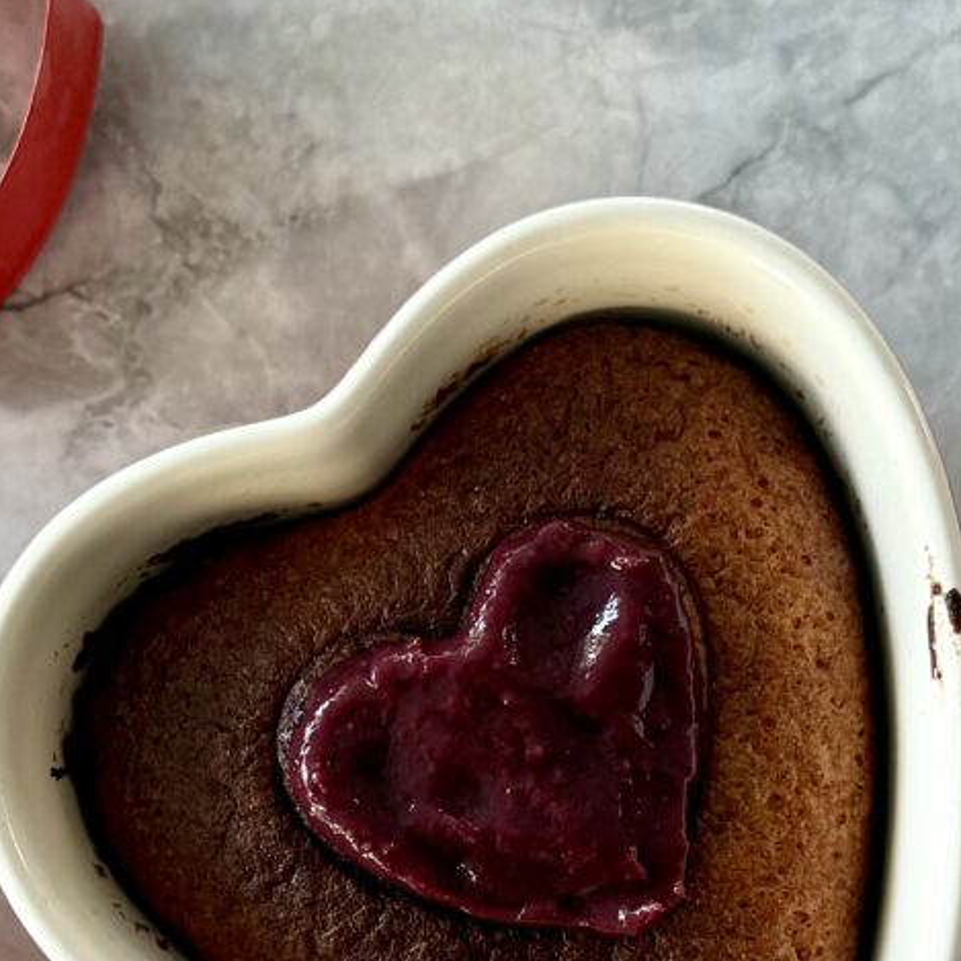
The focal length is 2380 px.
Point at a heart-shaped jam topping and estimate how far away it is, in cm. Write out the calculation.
Position in the image: (521, 738)
Endpoints: (328, 847), (697, 630)
Apparent size = sqrt((697 - 328)^2 + (847 - 630)^2) = 428 px
Physical size ≈ 4.0 cm
Distance = focal length * physical size / apparent size = 2380 * 4.0 / 428 = 22.2 cm
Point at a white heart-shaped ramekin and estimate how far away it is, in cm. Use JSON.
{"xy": [347, 468], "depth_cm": 22.9}
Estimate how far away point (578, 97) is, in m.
0.26
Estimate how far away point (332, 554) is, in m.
0.23
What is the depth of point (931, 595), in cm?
21.7
